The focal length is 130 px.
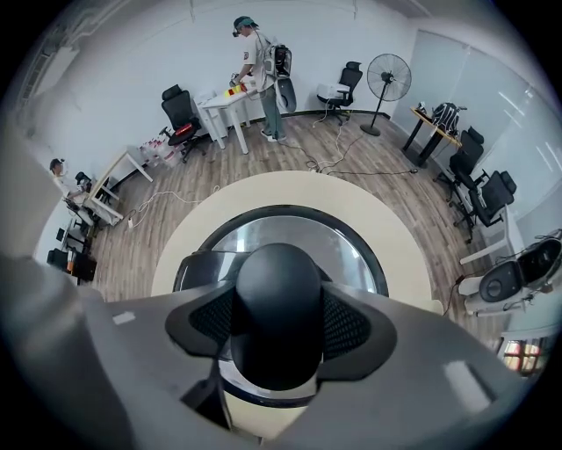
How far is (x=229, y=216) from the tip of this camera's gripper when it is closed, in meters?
0.41

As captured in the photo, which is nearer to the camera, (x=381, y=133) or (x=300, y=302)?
(x=300, y=302)

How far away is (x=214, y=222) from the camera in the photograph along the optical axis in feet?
1.53

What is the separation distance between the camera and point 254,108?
82.05 inches

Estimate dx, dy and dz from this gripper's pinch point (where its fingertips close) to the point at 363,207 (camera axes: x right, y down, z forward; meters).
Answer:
(0.316, -0.098, 0.335)

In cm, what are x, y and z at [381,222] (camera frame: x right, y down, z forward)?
(36.6, 1.0, 40.7)

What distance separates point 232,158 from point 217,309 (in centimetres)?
215.0

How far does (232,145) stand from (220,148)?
0.21 metres

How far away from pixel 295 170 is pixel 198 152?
1.93 meters

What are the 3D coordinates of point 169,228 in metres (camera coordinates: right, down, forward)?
(-1.383, 0.112, 1.389)

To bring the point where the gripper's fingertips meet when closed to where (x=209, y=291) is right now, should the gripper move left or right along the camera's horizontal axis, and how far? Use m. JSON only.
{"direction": "left", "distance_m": 0.038}

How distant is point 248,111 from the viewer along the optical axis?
6.919ft

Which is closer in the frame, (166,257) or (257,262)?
(257,262)

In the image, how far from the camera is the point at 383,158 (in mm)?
1610

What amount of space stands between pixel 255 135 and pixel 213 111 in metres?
0.87

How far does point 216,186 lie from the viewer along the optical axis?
1613mm

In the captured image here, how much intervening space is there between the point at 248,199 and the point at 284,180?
0.16 meters

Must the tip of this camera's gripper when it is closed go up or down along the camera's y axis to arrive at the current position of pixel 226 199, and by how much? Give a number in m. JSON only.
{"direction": "up", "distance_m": 0.139}

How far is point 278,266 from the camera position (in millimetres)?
76

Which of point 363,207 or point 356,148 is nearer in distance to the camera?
point 363,207

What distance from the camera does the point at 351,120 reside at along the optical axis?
2.20 m

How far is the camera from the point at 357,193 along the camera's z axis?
0.47 metres

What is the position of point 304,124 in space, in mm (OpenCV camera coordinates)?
(465, -1804, 2158)

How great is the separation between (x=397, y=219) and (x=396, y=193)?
1.41 metres

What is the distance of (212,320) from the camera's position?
0.234ft

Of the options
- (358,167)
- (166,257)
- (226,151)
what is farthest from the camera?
(226,151)

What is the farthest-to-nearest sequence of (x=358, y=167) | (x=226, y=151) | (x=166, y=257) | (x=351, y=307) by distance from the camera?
(x=226, y=151) → (x=358, y=167) → (x=166, y=257) → (x=351, y=307)
